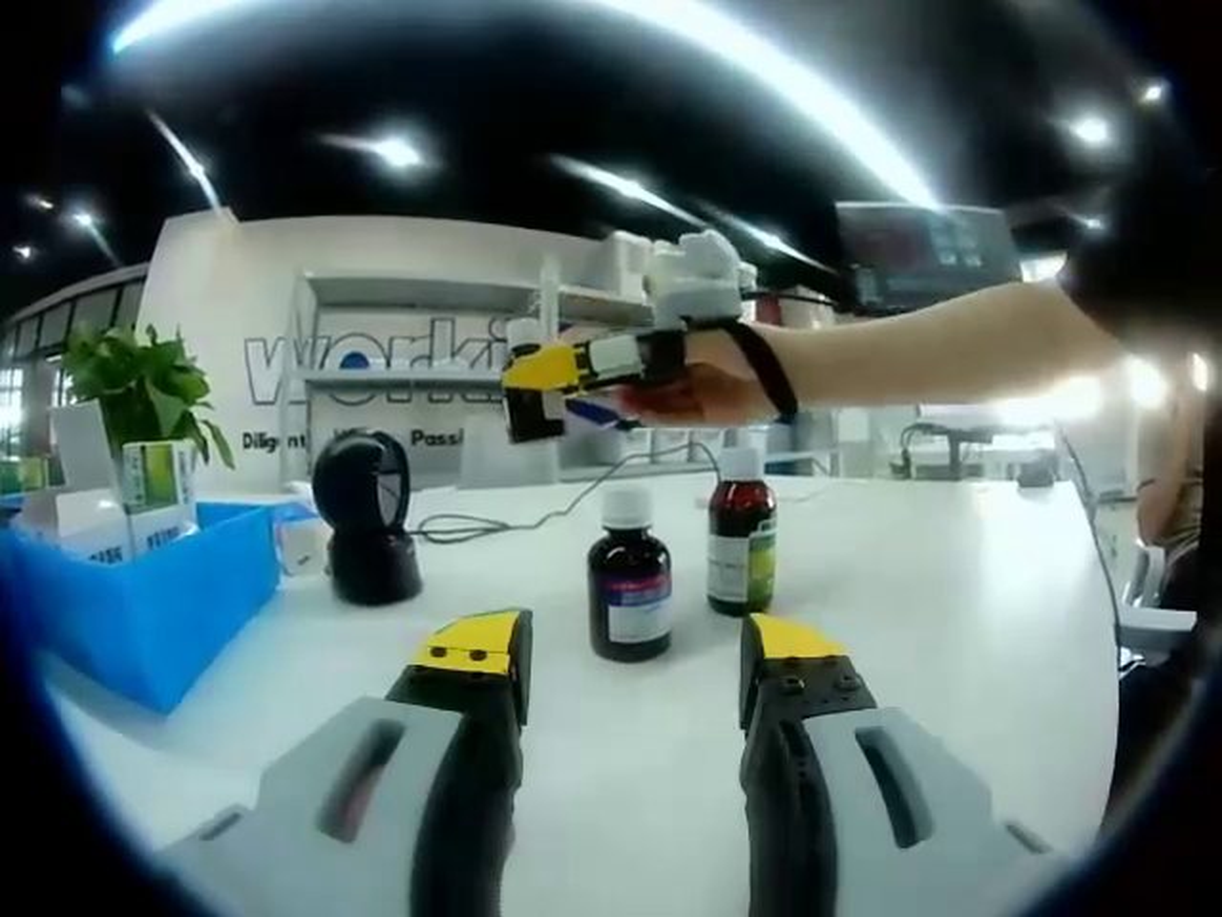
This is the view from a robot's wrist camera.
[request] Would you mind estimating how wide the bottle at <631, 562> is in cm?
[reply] 4
